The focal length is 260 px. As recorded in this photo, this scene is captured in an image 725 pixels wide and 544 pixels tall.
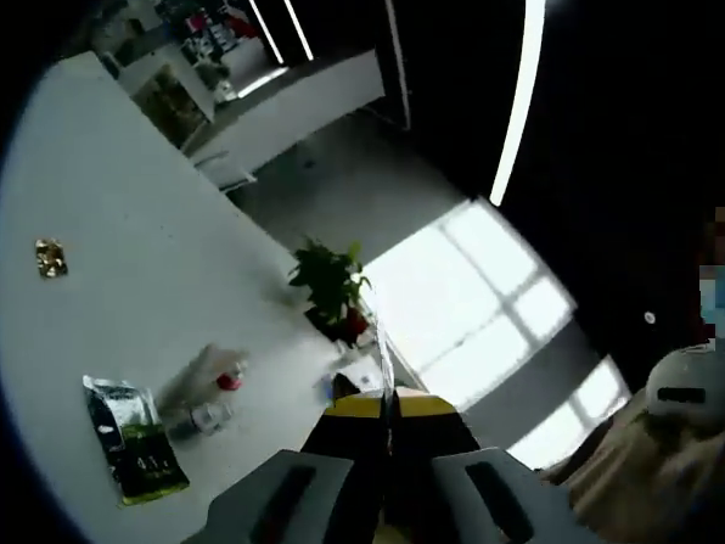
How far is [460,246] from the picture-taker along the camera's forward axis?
2495 millimetres

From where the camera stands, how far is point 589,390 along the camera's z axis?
1.670 metres

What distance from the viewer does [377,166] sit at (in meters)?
2.893

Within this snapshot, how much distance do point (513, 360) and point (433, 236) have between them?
4.875 ft

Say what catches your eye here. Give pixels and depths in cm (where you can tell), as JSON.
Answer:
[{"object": "red-capped bottle", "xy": [225, 377], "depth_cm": 27.6}, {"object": "clear bottle", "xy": [207, 419]}, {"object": "sachet", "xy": [136, 437]}, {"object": "thin flat card", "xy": [381, 345]}, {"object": "potted plant", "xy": [329, 282], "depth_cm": 102.3}, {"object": "gold packet", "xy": [50, 259]}]

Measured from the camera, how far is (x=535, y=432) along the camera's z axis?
1.696 meters

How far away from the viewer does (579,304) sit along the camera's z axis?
2.015 metres

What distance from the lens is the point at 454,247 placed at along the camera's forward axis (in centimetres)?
250.2

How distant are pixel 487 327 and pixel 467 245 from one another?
2.830 feet

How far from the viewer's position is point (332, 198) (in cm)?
281.8

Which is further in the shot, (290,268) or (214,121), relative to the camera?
(214,121)

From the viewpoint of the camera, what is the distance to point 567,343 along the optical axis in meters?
1.922

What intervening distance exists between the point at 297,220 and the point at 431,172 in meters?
1.636

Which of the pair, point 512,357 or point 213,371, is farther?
point 512,357

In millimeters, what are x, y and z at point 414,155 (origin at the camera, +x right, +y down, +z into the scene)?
(613, -1434, 2889)

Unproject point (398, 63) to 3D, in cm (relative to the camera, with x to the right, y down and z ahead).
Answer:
(33.3, -223.3, 207.9)

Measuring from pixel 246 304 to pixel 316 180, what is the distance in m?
2.512

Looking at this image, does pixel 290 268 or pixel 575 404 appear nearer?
pixel 290 268
